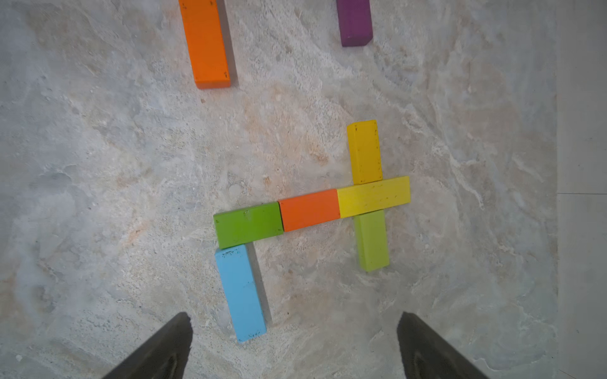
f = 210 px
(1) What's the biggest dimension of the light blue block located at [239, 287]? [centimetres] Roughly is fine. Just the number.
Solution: 9
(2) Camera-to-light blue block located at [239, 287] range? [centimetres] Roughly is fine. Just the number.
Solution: 20
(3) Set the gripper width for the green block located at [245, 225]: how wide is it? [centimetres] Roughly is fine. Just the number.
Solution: 3
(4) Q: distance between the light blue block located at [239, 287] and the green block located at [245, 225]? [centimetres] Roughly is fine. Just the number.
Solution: 6
